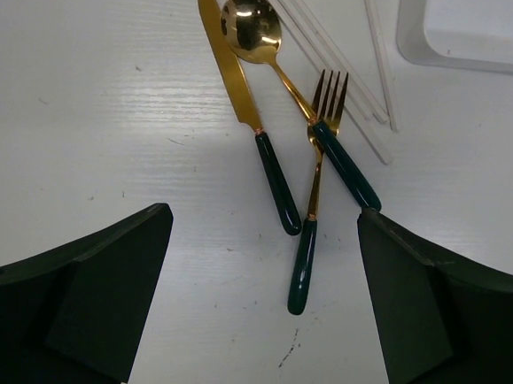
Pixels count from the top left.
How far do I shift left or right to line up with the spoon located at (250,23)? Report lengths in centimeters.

Left 1.3 centimeters

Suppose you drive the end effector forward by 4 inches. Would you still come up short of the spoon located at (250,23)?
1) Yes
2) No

1) Yes

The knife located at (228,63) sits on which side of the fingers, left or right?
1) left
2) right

1) left

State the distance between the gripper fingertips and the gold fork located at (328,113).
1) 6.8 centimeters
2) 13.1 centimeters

2) 13.1 centimeters

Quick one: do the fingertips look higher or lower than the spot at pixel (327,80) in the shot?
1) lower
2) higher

1) lower

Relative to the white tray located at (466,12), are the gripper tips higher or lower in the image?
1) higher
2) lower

2) lower

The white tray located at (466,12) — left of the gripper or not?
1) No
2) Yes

1) No

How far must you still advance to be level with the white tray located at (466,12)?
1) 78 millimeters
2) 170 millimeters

2) 170 millimeters

